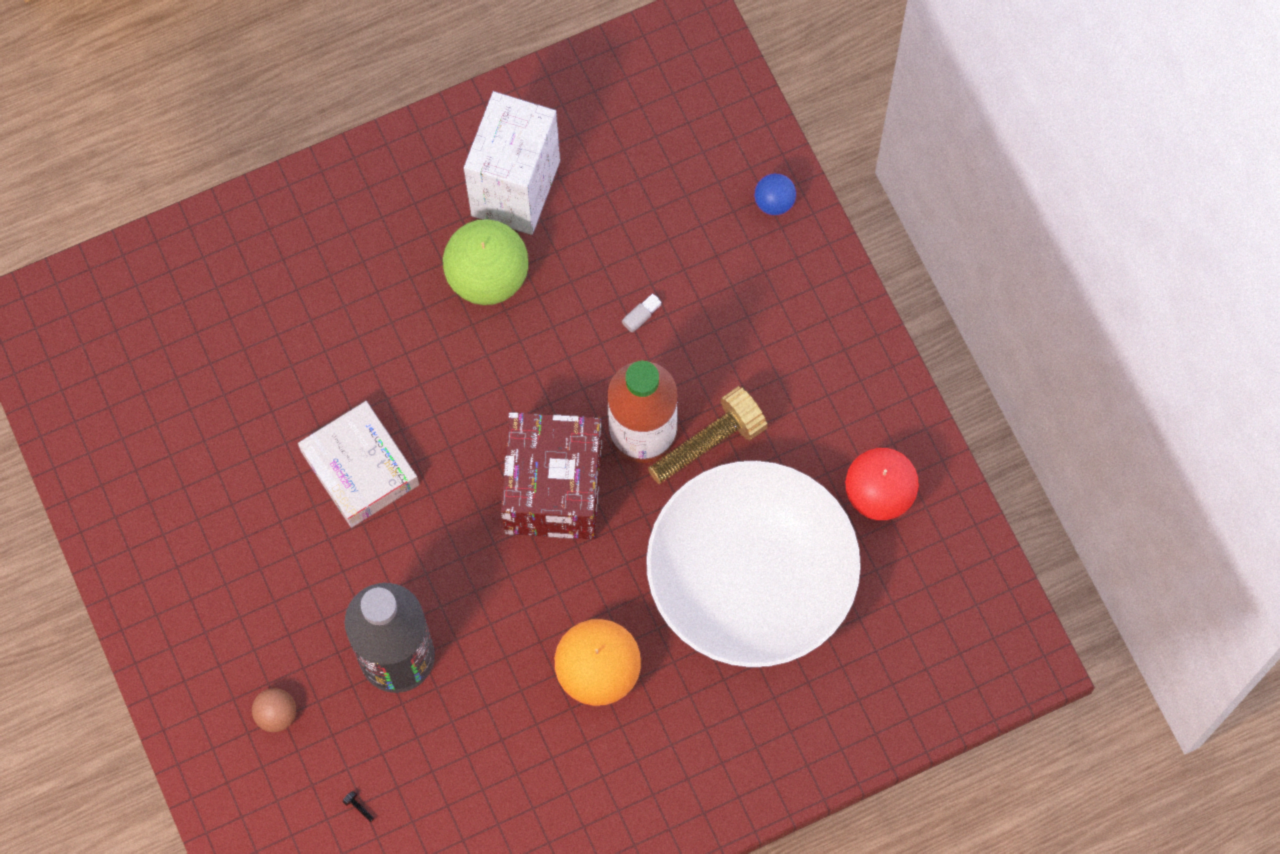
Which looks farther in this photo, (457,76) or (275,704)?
(457,76)

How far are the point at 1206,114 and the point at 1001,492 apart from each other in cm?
108.1

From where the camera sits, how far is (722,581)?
2.608 meters

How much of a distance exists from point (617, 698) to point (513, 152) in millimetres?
516

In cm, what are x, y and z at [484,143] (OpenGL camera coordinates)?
(-14.5, 26.4, -262.2)

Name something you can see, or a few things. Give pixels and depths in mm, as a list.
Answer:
- box (512, 162): 2616 mm
- bolt (358, 806): 2538 mm

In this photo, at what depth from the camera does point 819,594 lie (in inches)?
102.18

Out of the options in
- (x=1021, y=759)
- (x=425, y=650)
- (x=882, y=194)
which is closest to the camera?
(x=425, y=650)

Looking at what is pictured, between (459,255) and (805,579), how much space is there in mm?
443

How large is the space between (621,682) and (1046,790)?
953 millimetres

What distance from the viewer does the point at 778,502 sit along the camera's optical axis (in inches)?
103.06

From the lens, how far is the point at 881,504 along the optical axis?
2581mm

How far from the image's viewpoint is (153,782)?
3.321m

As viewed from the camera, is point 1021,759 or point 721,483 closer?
point 721,483

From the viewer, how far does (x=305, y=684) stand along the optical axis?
101.71 inches

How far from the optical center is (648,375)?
2509 mm

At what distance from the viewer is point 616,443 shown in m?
2.630

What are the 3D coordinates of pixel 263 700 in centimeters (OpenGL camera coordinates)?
(-34.0, -24.7, -254.0)
